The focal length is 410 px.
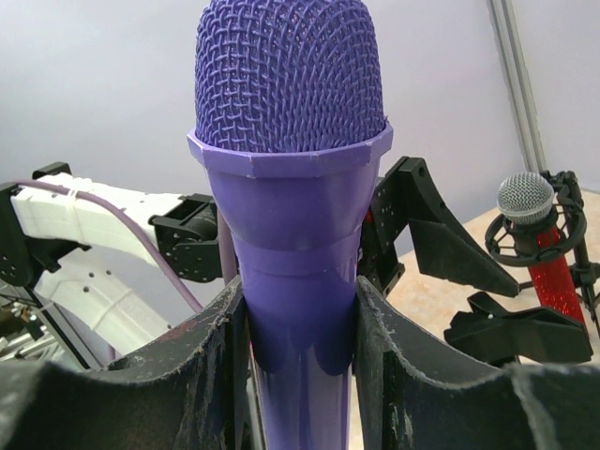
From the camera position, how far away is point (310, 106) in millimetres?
84

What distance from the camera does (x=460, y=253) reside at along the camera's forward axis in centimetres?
29.5

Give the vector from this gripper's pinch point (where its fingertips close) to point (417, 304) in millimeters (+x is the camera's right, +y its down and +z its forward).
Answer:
(195, 110, 519)

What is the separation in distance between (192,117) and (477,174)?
0.605 metres

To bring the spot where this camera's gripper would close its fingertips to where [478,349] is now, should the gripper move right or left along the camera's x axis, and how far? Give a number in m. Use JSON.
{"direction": "right", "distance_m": 0.111}

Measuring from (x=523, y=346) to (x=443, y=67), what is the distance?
2.278 ft

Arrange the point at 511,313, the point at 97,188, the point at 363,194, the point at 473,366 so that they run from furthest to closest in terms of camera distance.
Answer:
the point at 97,188, the point at 511,313, the point at 363,194, the point at 473,366

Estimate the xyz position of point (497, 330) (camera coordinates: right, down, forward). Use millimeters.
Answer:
(121, 65, 243)

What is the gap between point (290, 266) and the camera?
0.102 meters

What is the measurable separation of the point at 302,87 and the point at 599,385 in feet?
0.227

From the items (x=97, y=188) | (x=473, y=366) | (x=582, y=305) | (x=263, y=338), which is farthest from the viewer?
(x=582, y=305)

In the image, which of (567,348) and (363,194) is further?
(567,348)

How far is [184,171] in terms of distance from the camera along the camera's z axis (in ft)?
2.453

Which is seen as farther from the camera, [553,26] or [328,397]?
[553,26]

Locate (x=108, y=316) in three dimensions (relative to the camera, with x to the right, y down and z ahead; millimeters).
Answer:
(-226, 108, 485)

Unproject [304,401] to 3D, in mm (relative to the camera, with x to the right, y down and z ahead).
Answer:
(1, 54, 124)

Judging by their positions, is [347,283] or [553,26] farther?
[553,26]

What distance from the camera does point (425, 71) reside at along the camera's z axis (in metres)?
0.789

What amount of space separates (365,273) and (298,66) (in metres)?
0.230

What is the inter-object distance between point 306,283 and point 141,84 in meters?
0.695

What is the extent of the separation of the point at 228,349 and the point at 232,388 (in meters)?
0.012

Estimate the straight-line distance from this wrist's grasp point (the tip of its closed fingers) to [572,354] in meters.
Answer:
0.175

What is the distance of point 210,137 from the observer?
89mm

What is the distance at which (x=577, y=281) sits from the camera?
460mm

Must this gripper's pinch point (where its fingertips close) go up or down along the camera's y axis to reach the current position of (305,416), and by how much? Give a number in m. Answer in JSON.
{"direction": "down", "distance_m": 0.039}

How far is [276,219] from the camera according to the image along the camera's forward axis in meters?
0.093

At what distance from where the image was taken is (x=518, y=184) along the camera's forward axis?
39.2 centimetres
